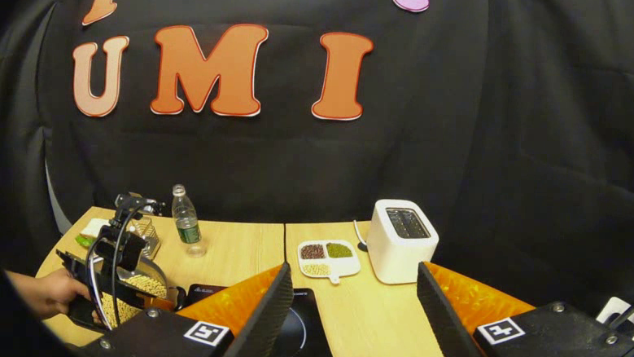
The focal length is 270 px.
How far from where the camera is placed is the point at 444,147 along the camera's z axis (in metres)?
0.88

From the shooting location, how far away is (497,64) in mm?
785

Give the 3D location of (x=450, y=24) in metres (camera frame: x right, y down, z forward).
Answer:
(0.462, -0.622, 0.689)

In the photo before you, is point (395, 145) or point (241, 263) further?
point (395, 145)

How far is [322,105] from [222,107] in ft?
0.97

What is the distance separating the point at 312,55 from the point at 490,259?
113.3cm

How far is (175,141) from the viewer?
2.386 ft

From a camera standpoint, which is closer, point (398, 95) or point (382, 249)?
point (382, 249)

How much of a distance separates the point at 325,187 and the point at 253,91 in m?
0.42

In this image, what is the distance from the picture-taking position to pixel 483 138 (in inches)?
35.37

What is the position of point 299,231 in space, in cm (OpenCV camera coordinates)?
(-5.3, 17.8, 76.5)

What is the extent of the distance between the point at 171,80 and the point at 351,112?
55.9 cm

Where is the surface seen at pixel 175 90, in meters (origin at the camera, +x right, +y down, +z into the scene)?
(-0.423, -0.273, 0.642)

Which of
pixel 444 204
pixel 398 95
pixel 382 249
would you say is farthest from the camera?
pixel 444 204

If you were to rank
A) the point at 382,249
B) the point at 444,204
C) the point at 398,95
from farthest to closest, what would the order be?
the point at 444,204 → the point at 398,95 → the point at 382,249

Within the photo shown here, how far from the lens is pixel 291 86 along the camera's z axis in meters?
0.70

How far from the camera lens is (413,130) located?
828 mm

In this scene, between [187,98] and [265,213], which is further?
[265,213]

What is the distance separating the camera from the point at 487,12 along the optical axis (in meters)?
0.69

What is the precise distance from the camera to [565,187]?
57.9cm

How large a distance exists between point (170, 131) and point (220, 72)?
0.854 ft

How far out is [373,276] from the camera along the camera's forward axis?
581 mm

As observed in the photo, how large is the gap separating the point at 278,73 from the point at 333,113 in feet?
0.69
